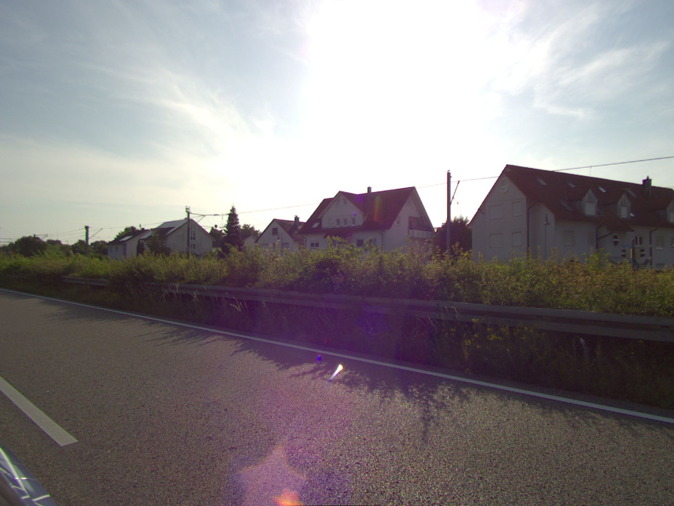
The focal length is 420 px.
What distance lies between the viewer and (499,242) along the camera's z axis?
40.9m

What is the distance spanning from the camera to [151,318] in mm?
10626

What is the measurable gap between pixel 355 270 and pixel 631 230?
40993mm

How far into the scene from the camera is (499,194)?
134 ft

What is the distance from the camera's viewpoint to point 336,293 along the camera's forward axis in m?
7.82

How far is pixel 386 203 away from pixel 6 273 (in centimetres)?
3917

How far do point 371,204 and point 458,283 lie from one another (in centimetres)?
4840

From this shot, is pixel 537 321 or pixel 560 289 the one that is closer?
pixel 537 321

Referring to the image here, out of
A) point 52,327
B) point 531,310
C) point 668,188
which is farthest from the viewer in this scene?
point 668,188

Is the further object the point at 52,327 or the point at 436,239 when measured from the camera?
the point at 436,239

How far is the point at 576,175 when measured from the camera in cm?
4552

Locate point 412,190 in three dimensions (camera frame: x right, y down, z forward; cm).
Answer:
(960, -763, 5300)

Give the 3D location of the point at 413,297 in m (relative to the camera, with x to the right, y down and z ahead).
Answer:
(1.28, 0.72, 6.95)

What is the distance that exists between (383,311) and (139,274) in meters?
9.29

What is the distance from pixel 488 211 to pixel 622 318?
3955 centimetres

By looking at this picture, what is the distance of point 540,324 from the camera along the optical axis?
545cm

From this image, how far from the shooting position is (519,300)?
568 cm

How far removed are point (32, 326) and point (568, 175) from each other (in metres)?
48.1

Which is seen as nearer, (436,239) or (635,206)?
(635,206)

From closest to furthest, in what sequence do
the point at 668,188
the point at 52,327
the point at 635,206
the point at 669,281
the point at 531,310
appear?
the point at 531,310, the point at 669,281, the point at 52,327, the point at 635,206, the point at 668,188

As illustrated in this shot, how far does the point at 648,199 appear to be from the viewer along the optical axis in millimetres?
46466

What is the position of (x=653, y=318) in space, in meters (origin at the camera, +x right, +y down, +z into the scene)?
(3.50, 0.70, 4.63)

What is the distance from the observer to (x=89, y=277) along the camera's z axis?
16050mm
